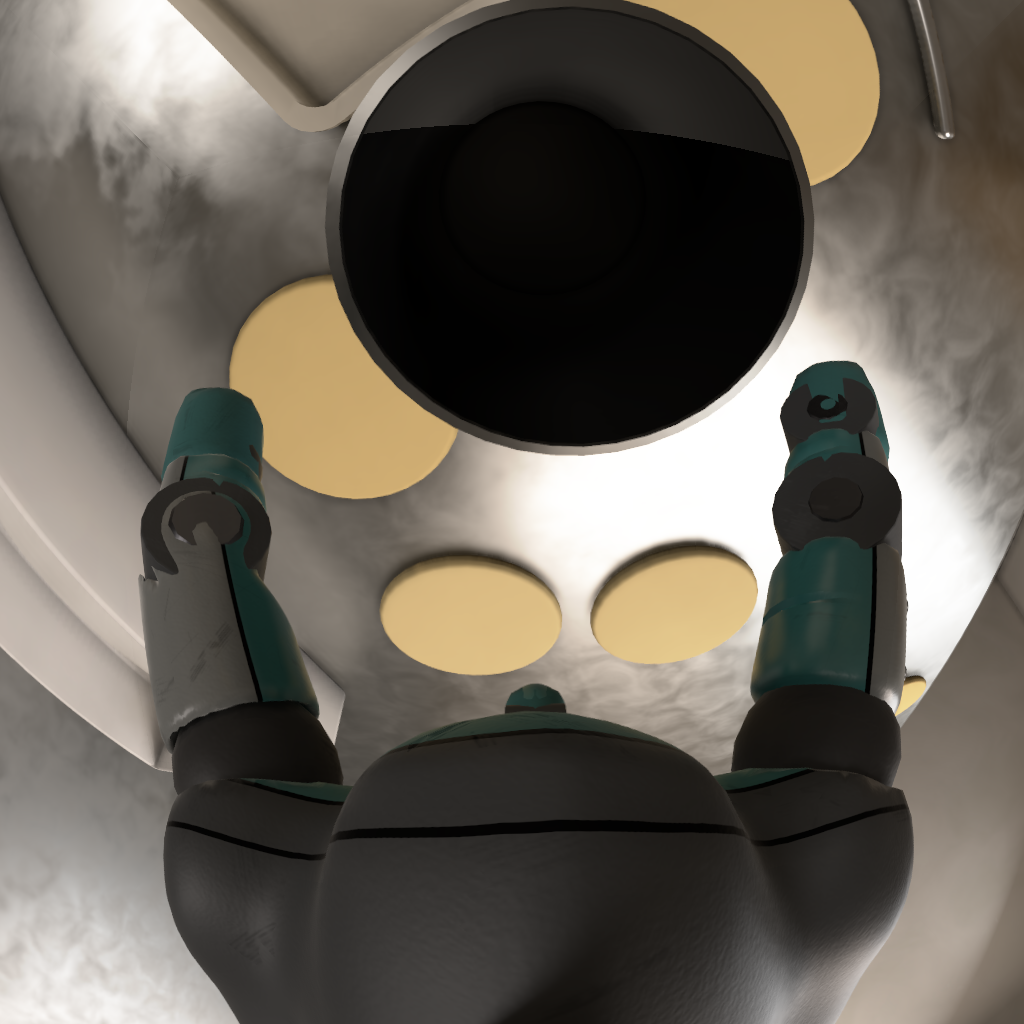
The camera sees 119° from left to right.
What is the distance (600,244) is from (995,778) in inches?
92.56

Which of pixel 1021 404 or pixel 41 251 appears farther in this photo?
pixel 1021 404

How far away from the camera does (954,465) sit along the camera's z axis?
348 mm

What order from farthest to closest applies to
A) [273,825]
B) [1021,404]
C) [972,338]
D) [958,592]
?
[958,592] > [1021,404] > [972,338] > [273,825]

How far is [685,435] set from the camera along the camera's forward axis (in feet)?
1.121

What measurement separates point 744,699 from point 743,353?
2.017 ft

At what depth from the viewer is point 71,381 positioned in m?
0.275

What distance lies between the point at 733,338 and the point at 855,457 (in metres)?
0.079

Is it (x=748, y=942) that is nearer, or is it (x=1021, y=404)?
(x=748, y=942)

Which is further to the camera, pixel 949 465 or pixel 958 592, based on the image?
pixel 958 592

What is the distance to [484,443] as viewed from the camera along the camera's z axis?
1.144 ft

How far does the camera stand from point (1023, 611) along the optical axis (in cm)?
143.2

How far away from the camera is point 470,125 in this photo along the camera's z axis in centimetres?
20.5

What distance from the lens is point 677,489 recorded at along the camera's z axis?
0.373 m

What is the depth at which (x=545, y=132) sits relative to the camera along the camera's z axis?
0.699 ft

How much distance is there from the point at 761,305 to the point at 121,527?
439 millimetres

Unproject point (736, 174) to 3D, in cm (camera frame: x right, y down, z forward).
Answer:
(7.1, -10.7, 12.0)

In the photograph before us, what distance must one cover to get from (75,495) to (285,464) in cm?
17.8

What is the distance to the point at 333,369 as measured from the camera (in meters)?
0.295

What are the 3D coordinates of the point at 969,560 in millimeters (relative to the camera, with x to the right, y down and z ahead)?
(579, 61, 434)

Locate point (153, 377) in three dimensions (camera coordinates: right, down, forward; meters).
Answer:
(-0.279, -0.105, 0.305)

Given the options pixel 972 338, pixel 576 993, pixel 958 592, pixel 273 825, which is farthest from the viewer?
pixel 958 592

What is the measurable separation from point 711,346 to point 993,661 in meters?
2.546
